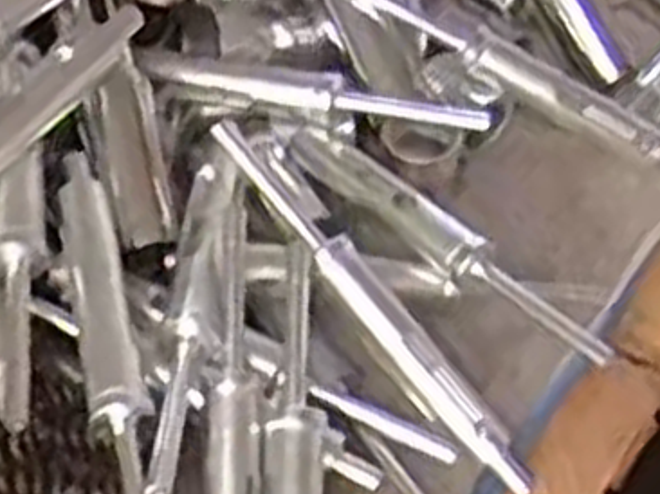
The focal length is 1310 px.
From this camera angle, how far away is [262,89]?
1.590ft

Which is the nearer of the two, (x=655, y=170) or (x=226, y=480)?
(x=226, y=480)

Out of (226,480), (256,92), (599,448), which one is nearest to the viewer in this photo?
(226,480)

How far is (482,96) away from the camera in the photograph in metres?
0.509

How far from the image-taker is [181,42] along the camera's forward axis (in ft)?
1.681

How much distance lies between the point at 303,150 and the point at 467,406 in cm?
11.9

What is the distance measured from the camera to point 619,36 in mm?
549

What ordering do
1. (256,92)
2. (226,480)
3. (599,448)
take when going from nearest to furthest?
(226,480), (599,448), (256,92)

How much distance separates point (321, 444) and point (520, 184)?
0.143 m

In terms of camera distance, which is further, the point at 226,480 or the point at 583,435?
the point at 583,435

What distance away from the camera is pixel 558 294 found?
1.550ft

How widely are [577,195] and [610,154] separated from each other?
0.070ft

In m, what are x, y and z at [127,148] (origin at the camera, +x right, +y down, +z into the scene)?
(-0.070, -0.034, 0.453)

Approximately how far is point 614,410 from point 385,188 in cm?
11.1

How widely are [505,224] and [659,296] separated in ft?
0.207

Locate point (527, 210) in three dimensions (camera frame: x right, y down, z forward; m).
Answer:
(0.075, -0.014, 0.494)

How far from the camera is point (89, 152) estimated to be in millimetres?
453

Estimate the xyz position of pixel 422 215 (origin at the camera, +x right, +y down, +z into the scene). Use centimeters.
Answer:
(3.2, -1.1, 45.4)

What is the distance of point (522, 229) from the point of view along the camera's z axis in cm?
49.2

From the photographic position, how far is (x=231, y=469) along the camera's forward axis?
15.48 inches

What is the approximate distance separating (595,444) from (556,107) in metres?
0.137

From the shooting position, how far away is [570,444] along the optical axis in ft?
1.440
